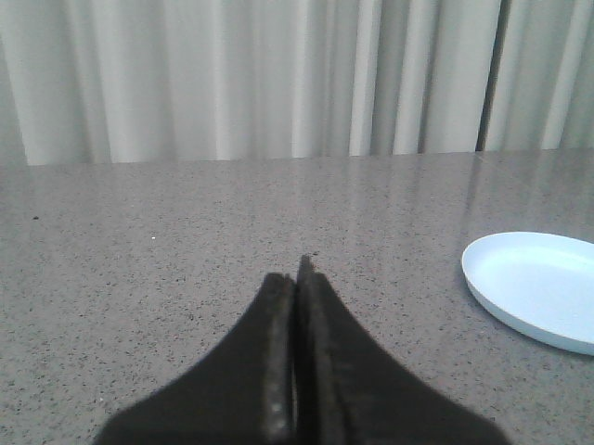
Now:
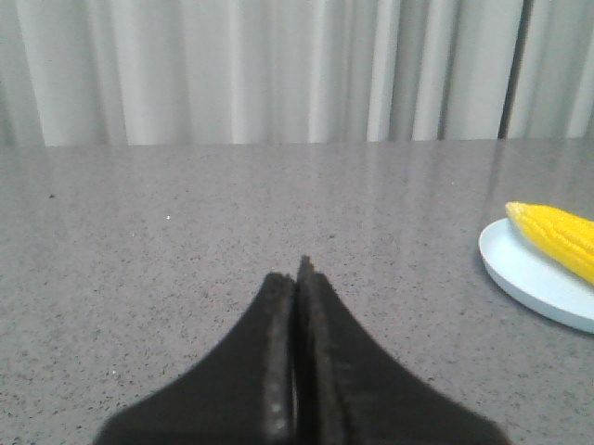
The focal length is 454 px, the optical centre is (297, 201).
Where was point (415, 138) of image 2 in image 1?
[396, 152]
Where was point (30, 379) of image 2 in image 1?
[17, 409]
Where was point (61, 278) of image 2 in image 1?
[47, 304]
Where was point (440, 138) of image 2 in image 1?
[420, 151]
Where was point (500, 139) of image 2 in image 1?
[478, 152]
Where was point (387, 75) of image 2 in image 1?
[367, 91]
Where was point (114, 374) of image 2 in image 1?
[102, 401]
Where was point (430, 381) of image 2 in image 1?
hidden
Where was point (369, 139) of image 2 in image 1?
[352, 153]
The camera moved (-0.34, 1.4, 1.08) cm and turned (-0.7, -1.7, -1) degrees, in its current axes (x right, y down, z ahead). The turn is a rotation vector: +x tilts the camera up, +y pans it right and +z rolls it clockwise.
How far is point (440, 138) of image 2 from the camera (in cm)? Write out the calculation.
Same point in image 1: (420, 151)
Lens distortion: small
Corrected for the turn = (420, 151) rotated by (0.7, 1.7, 1) degrees = (436, 147)
Shift in y = 147 - 138 = 9 px, too small to triangulate
Depth: about 84.8 cm
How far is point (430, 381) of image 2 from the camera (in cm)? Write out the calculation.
Same point in image 1: hidden, so can't triangulate
Depth: about 31.0 cm
